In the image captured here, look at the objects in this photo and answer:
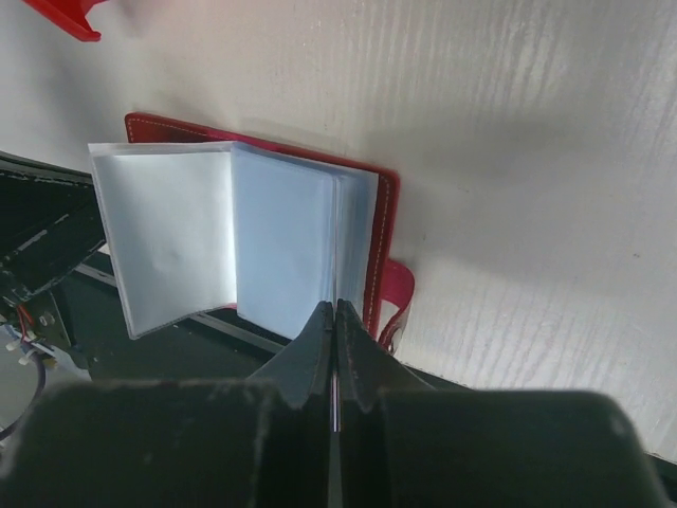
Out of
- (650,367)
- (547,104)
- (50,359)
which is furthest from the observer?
(50,359)

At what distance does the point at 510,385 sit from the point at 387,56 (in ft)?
0.52

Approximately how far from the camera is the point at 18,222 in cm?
19.6

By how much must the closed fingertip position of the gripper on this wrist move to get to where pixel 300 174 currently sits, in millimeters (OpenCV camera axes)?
(-15, -52, 23)

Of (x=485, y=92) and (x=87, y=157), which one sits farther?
(x=87, y=157)

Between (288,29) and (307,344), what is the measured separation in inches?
5.32

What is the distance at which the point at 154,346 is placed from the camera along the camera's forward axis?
12.63 inches

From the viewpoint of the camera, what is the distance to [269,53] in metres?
0.18

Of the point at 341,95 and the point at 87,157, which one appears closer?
the point at 341,95

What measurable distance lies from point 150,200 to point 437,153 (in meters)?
0.13

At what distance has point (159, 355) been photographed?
0.32 metres

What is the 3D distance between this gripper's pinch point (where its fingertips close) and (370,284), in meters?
0.05

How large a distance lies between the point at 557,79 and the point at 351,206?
3.38 inches

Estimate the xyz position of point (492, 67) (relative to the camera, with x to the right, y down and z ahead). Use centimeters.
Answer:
(5.3, -6.6, 14.4)

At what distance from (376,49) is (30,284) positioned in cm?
19.3

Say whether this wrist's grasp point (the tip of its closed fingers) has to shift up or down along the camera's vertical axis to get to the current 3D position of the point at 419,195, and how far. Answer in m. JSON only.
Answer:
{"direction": "up", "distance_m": 0.043}

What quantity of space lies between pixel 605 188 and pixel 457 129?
0.06 meters

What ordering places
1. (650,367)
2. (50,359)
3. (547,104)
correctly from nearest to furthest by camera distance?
1. (547,104)
2. (650,367)
3. (50,359)

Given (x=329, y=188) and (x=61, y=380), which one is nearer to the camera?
(x=329, y=188)

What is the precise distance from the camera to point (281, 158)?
184mm

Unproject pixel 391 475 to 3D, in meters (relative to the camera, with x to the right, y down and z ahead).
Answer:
(0.004, 0.016, 0.031)

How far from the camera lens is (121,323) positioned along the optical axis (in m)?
0.33

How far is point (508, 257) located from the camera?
172 mm

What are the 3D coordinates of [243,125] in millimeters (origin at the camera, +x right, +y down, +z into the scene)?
(-47, -63, 199)

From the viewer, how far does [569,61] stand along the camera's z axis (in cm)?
13.3

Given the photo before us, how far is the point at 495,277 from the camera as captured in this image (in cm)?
17.8

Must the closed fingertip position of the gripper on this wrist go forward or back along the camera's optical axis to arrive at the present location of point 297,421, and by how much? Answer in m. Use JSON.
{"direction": "back", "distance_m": 0.108}
